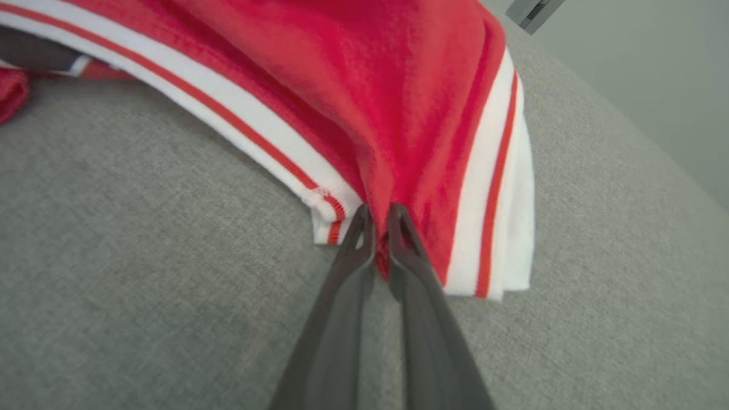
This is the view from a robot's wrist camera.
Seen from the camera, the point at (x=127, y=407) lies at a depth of 3.0 inches.
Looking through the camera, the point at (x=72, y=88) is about 4.0 inches away.
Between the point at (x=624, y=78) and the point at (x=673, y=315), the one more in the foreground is the point at (x=673, y=315).
